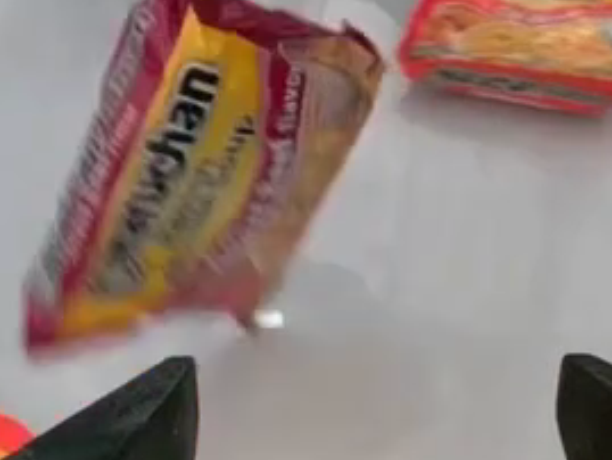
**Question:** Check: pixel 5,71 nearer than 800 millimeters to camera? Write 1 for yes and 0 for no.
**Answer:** 1

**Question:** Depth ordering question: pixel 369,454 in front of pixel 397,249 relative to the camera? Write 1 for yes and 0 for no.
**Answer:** 1

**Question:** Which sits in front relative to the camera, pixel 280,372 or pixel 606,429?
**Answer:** pixel 606,429

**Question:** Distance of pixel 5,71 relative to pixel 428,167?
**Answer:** 271 millimeters

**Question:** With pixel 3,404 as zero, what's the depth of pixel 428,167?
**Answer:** 77 millimeters

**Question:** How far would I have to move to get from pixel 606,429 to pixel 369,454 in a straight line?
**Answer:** 219 millimeters

